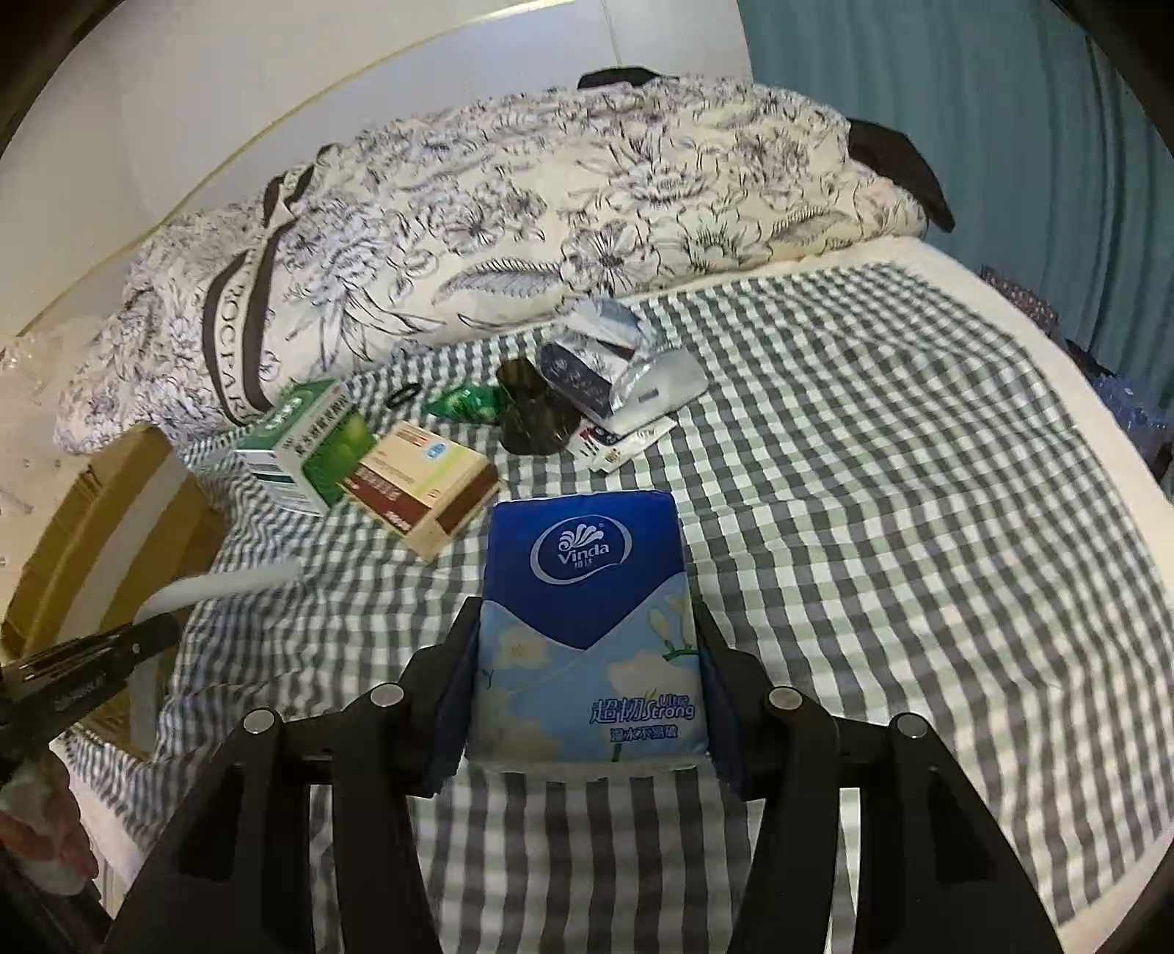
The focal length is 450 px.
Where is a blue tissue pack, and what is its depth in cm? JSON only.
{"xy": [588, 674], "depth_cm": 9.4}
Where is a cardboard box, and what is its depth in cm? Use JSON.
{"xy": [425, 485], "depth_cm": 27.9}
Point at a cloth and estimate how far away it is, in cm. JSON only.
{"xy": [902, 521], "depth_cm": 19.7}
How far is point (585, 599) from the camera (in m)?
0.11
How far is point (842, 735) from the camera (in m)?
0.07
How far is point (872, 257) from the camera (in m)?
0.41
